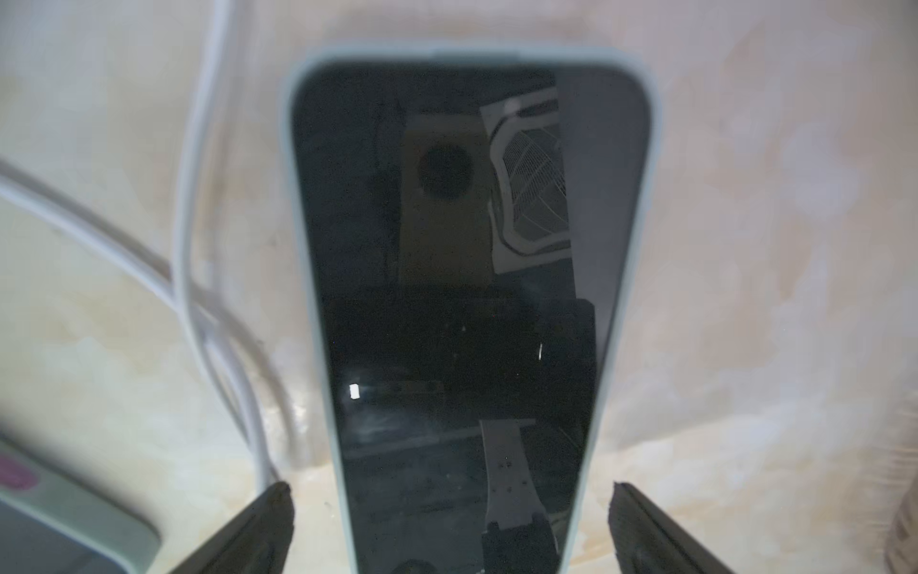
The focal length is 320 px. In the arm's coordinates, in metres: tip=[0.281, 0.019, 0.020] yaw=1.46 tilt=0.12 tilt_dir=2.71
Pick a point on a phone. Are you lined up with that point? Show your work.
Phone: at (435, 325)
Going straight down, the gripper lands at: (456, 475)
Error right in the image ≈ -0.006 m
Error up in the image ≈ 0.047 m
Image right, in the arm's axes = (cos(yaw), sin(yaw)) = (cos(1.46), sin(1.46)) = (0.111, 0.994)
Image up, in the arm's axes = (-sin(yaw), cos(yaw)) = (-0.994, 0.111)
Move = error right · image right + error up · image up = -0.006 · (0.111, 0.994) + 0.047 · (-0.994, 0.111) = (-0.047, -0.001) m
Goal = tip + move = (0.281, 0.019) + (-0.047, -0.001) = (0.234, 0.018) m
Length of the move = √((-0.047)² + (-0.001)²) = 0.047 m
Lined up (within 0.02 m)? 0.047 ≥ 0.02, so no
